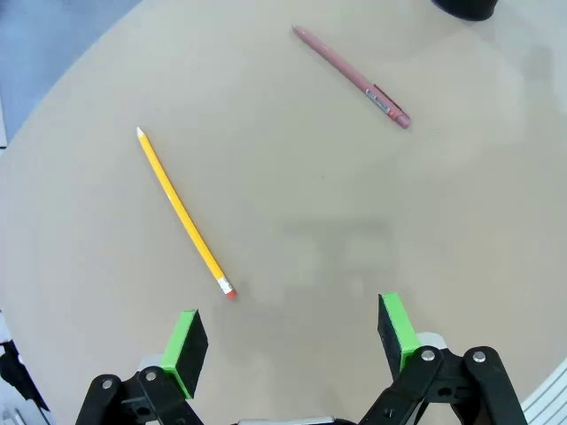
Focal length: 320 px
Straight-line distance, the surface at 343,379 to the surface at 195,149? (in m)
0.233
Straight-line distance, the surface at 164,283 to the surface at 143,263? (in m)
0.029
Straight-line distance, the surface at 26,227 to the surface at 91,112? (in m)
0.168
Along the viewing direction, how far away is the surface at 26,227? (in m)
0.309
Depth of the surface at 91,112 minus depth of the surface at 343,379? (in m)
0.070
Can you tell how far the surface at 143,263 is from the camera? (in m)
0.273
